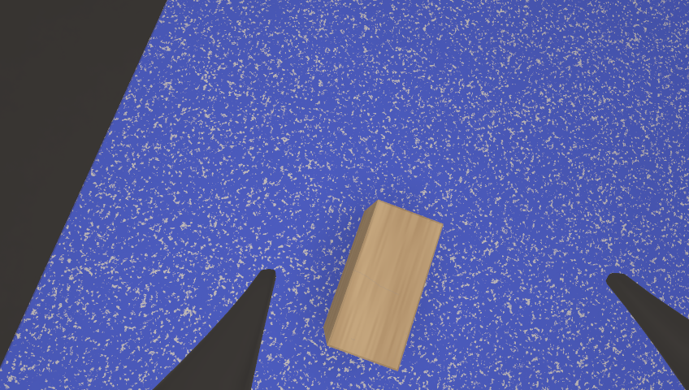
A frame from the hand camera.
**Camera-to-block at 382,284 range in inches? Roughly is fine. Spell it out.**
Eight inches

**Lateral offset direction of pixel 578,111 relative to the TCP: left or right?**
Right

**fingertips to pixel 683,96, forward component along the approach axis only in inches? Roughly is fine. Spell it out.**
Eight inches

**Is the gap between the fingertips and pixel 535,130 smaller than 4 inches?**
No

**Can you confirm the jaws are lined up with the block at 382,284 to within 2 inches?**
No

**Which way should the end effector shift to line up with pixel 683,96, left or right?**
Right

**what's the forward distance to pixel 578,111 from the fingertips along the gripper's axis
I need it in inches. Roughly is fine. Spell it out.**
Eight inches

